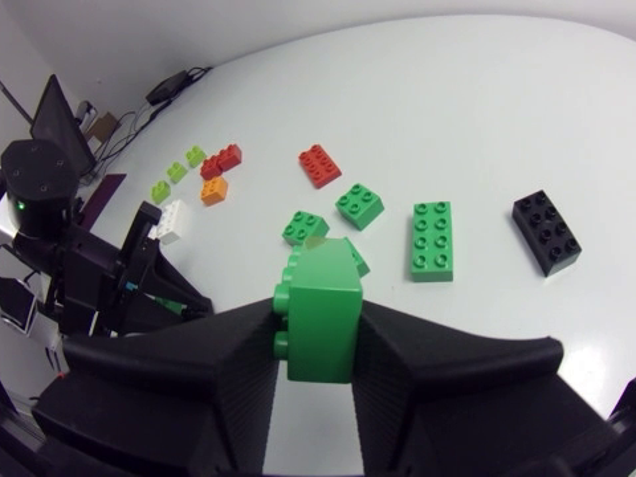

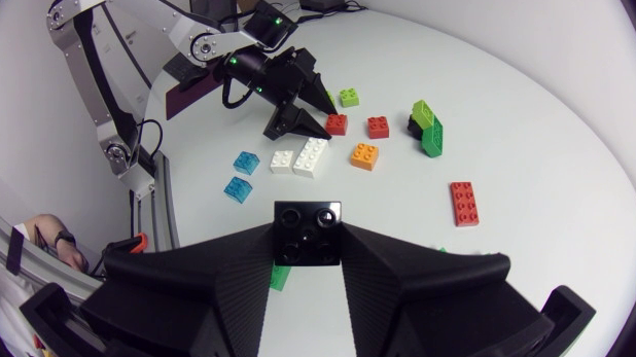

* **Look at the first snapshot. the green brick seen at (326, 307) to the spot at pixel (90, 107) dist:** 66 inches
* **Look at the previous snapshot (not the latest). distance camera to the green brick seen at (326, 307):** 3 inches
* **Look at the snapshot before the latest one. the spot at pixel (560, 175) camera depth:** 8 inches
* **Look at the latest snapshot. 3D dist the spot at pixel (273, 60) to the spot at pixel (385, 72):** 11 inches
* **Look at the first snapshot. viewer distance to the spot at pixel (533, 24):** 13 inches
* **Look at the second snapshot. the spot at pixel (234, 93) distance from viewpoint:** 22 inches
